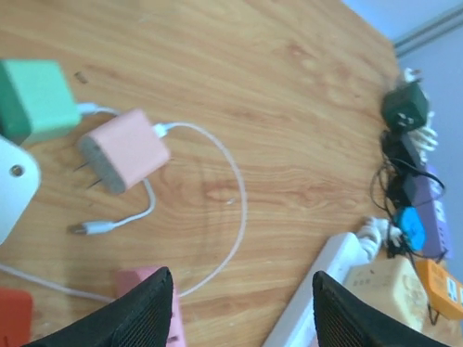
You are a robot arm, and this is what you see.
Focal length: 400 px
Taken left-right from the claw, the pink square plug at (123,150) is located 8 cm left.
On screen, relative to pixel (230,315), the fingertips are higher.
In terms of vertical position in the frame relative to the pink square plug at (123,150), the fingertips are further down.
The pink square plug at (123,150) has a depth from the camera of 25 cm.
